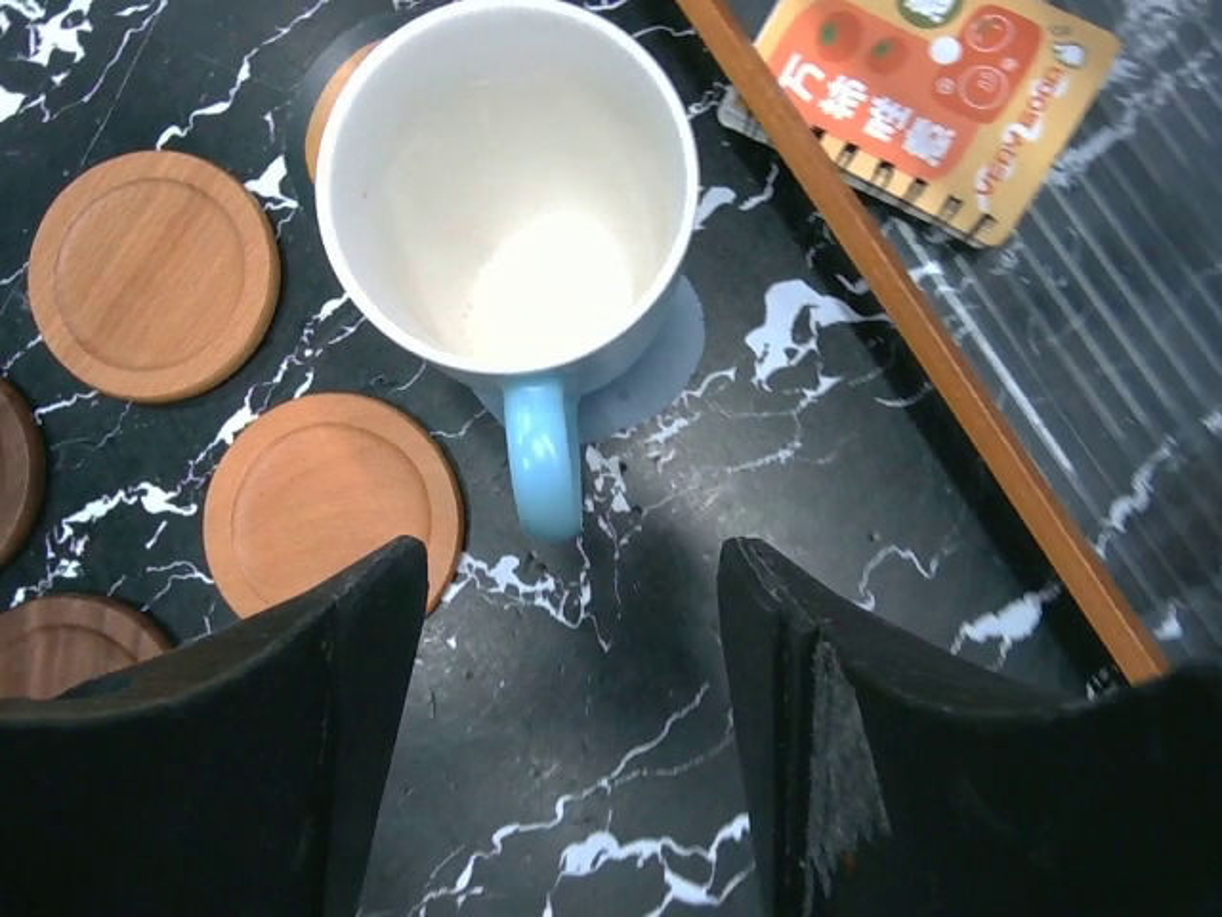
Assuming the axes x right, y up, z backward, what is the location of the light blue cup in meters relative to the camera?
[-0.028, 0.072, -0.197]
